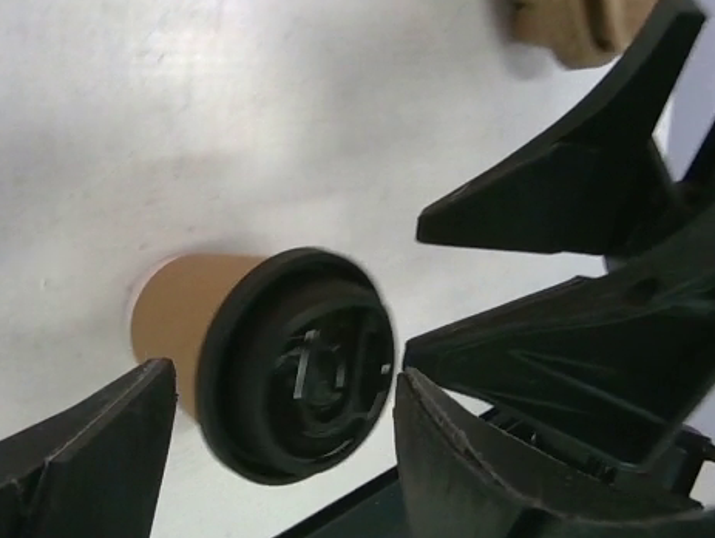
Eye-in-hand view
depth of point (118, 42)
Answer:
Around 24.3 cm
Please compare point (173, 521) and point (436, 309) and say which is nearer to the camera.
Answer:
Point (173, 521)
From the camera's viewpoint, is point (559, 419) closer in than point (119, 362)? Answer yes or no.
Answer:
Yes
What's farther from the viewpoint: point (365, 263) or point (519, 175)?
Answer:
Point (365, 263)
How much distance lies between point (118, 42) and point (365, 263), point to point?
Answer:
Around 18.7 cm
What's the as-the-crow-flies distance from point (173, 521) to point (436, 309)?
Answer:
Around 22.6 cm
